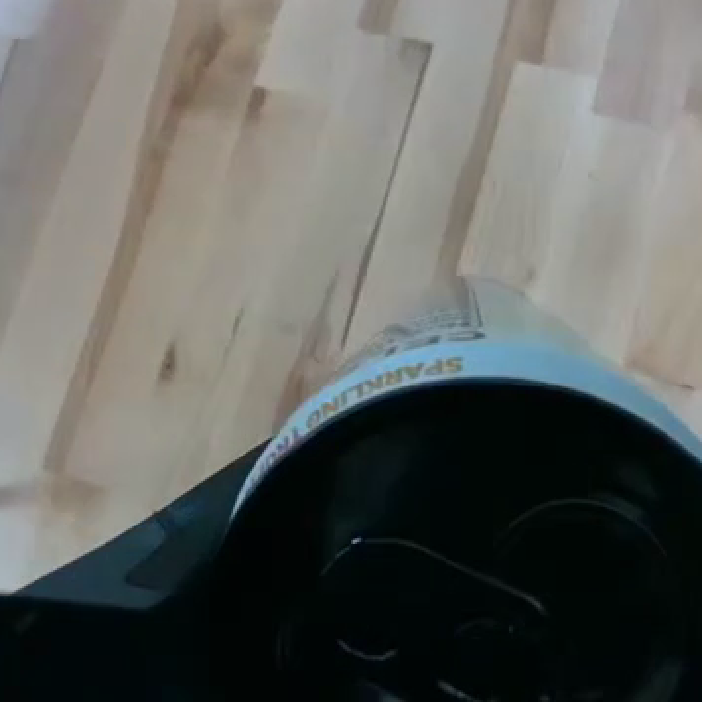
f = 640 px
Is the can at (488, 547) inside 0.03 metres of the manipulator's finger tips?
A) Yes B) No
B)
